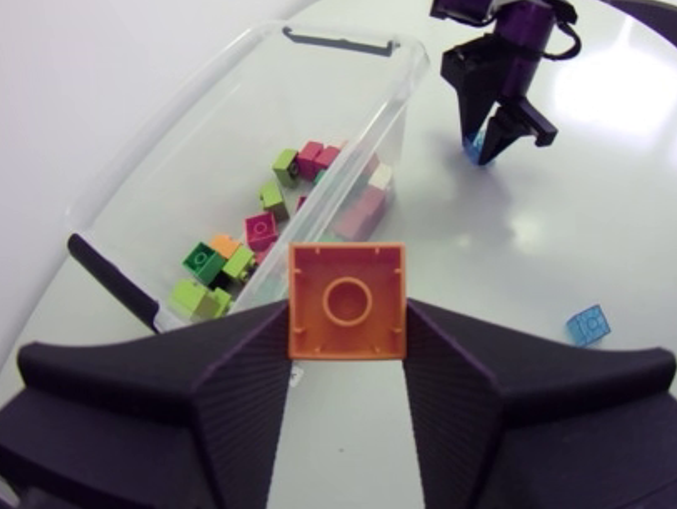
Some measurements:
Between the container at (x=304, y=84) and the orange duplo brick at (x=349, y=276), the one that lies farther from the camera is the container.
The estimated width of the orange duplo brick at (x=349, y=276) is 33 millimetres.
